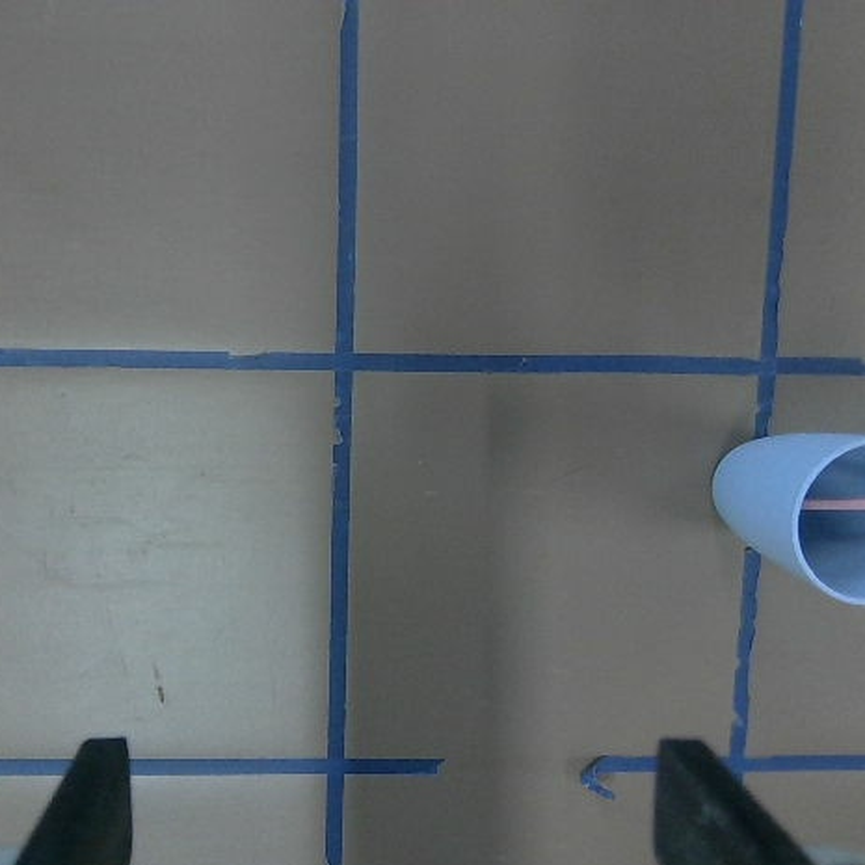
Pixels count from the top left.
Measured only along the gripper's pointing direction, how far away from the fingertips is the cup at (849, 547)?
11.3 in
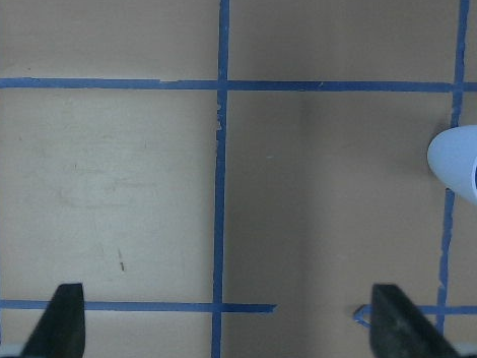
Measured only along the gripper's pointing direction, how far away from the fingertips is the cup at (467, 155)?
9.5 in
